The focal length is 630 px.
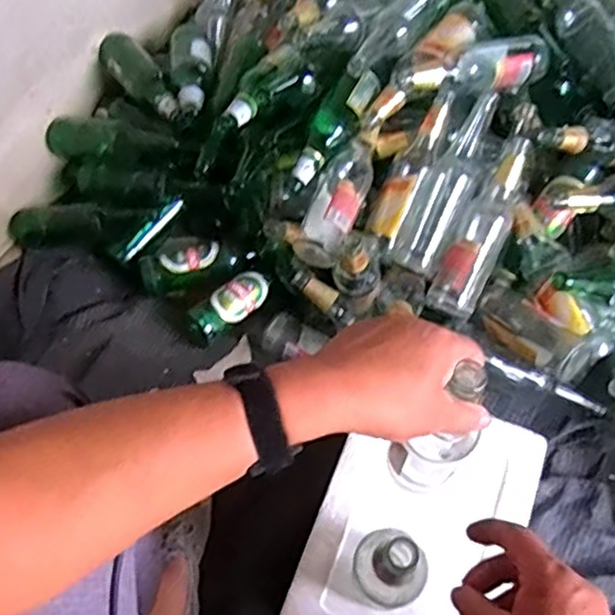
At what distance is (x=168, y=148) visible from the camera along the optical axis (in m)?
1.001

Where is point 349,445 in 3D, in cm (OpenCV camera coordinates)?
(5.2, 16.9, 77.4)

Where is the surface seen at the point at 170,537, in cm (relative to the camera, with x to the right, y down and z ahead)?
(-16.7, 28.1, 77.2)

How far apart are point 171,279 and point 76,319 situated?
168mm

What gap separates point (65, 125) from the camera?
3.424ft

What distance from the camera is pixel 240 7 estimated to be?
1.130 metres

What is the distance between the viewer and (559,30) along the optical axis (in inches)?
40.05

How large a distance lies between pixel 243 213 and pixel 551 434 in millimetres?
607

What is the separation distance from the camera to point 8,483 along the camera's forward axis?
1.022 feet

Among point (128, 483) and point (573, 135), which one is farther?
point (573, 135)

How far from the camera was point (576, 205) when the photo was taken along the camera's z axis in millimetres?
905

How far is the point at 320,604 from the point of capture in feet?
2.285

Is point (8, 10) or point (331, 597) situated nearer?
point (331, 597)

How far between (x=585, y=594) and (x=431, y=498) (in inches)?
14.45

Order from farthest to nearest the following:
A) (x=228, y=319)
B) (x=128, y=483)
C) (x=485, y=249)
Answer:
(x=228, y=319) → (x=485, y=249) → (x=128, y=483)

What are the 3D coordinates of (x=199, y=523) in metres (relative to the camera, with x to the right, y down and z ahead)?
(-0.139, 0.278, 0.816)

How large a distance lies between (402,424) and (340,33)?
72.5 centimetres

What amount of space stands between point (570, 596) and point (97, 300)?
86.0 centimetres

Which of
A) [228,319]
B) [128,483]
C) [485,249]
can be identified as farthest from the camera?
[228,319]

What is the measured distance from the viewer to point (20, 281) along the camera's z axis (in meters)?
1.049

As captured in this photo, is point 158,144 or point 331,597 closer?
point 331,597

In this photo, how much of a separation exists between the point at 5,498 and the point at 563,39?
104.8 centimetres

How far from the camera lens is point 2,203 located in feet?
3.399
